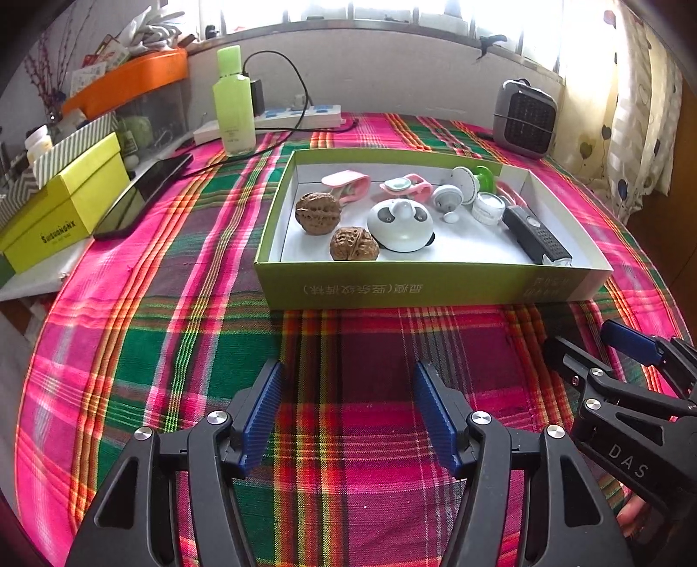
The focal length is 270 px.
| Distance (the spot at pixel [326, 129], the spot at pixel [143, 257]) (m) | 0.323 |
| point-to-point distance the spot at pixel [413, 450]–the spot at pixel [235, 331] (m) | 0.109 |
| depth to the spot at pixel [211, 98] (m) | 0.433 |
